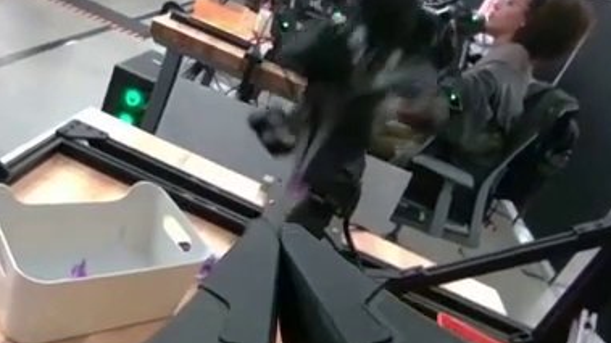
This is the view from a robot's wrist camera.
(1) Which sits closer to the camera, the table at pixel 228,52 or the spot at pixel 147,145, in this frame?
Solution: The spot at pixel 147,145 sits closer.
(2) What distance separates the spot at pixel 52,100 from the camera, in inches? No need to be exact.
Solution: It's about 106in away.
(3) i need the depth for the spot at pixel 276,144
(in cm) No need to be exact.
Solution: Maybe 53cm.
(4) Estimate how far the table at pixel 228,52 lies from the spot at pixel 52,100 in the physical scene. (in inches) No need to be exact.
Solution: It's about 60in.
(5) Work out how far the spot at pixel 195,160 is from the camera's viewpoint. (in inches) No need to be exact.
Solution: Roughly 34in.
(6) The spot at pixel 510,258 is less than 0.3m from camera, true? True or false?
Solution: False.
